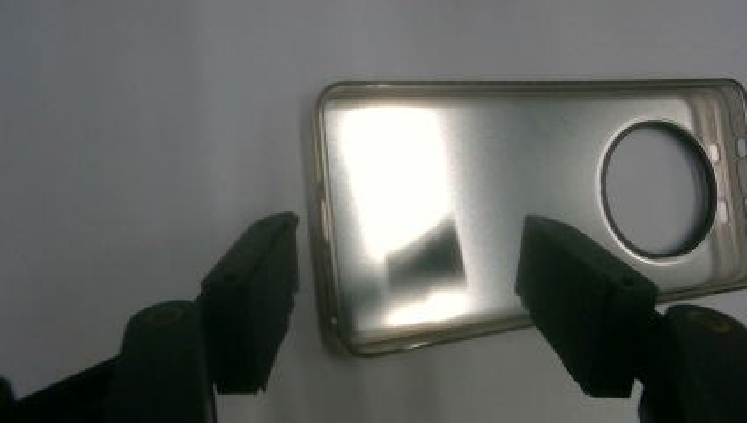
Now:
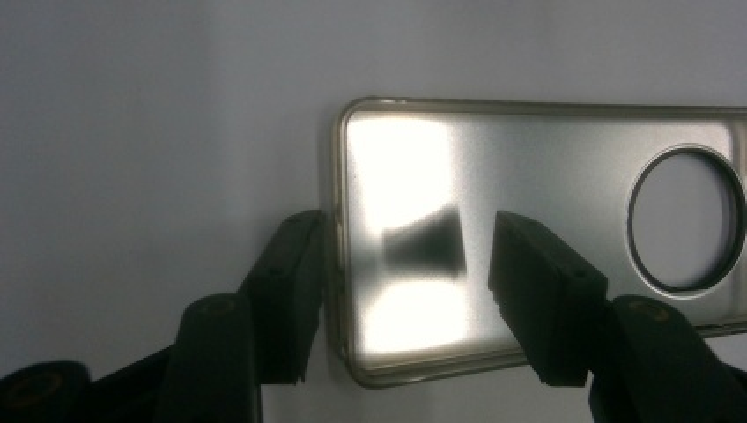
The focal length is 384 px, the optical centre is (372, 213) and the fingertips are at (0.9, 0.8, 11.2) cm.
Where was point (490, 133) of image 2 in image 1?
[462, 116]
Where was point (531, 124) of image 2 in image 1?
[499, 105]
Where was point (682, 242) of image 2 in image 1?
[657, 210]
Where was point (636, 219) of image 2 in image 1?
[609, 189]
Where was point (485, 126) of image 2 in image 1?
[455, 109]
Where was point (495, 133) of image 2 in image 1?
[466, 116]
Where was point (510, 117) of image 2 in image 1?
[478, 99]
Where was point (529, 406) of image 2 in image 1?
[531, 362]
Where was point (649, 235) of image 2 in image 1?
[623, 206]
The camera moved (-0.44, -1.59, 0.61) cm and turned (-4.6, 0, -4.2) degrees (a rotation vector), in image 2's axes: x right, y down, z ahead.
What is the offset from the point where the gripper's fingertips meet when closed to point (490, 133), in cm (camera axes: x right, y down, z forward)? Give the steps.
Match in image 1: (462, 116)
Lens distortion: small
Without the rotation = (462, 116) rotated by (4.6, 0, 4.2) degrees = (472, 90)
Parallax in y = 90 − 133 = -43 px
Pixels from centre = 90 − 213 = -123 px
Depth = (focal length × move down − pixels from centre × move ahead) / parallax = (384 × (-1.59) − (-123) × 0.61) / (-43) = (-610.56 − (-75.03)) / (-43) = -535.53 / (-43) = 12.5 cm
Right of the camera = (x − centre x) × depth / focal length = (490 − 372) × 12.5 / 384 = 3.8 cm
Down from the camera = (y − centre y) × depth / focal length = (133 − 213) × 12.5 / 384 = -2.6 cm
From the fingertips = (right, down, depth) − fingertips = (3.8, -2.6, 12.5) − (0.9, 0.8, 11.2) = (2.9, -3.4, 1.3) cm
Between the fingers? no
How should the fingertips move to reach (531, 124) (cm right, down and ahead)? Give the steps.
Match in image 1: (499, 105)
Lens distortion: small
Without the rotation = (499, 105) rotated by (4.6, 0, 4.2) degrees = (511, 81)
Parallax in y = 81 − 124 = -43 px
Pixels from centre = 81 − 213 = -132 px
Depth = (focal length × move down − pixels from centre × move ahead) / parallax = (384 × (-1.59) − (-132) × 0.61) / (-43) = (-610.56 − (-80.52)) / (-43) = -530.04 / (-43) = 12.3 cm
Right of the camera = (x − centre x) × depth / focal length = (531 − 372) × 12.3 / 384 = 5.1 cm
Down from the camera = (y − centre y) × depth / focal length = (124 − 213) × 12.3 / 384 = -2.9 cm
From the fingertips = (right, down, depth) − fingertips = (5.1, -2.9, 12.3) − (0.9, 0.8, 11.2) = (4.2, -3.7, 1.1) cm
Between the fingers? no
